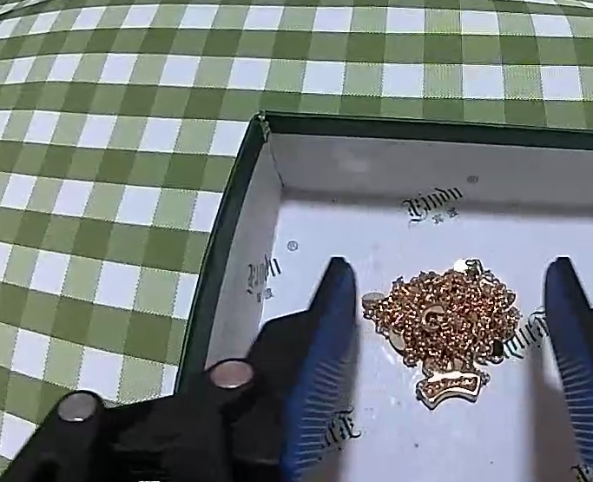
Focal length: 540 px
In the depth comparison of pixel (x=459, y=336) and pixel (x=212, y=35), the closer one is pixel (x=459, y=336).
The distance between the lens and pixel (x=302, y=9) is 199 mm.
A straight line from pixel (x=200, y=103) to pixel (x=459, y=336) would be 119 mm long.
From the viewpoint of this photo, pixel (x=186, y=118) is 186 mm away.
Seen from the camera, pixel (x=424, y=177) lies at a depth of 144 mm.
